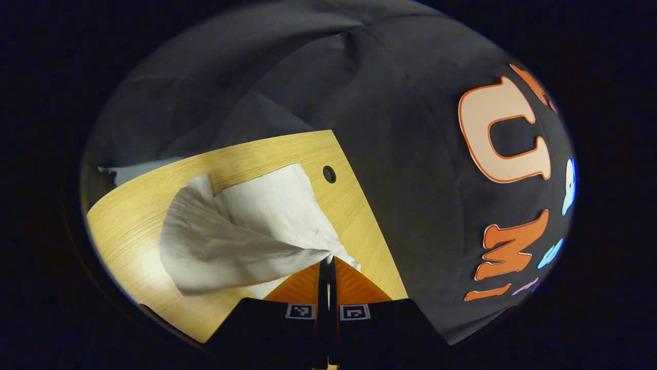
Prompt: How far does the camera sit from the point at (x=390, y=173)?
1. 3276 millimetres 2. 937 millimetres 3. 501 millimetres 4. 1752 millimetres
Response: 3

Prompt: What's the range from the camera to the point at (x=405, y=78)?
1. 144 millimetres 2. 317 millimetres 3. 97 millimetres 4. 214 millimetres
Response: 2

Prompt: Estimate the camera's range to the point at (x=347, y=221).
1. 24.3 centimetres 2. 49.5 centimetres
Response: 2

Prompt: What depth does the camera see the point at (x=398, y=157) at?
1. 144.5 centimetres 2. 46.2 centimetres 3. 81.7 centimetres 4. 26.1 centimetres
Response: 2

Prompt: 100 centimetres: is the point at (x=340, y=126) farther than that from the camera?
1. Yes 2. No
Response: 2

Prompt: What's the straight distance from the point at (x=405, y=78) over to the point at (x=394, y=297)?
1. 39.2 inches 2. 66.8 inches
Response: 1

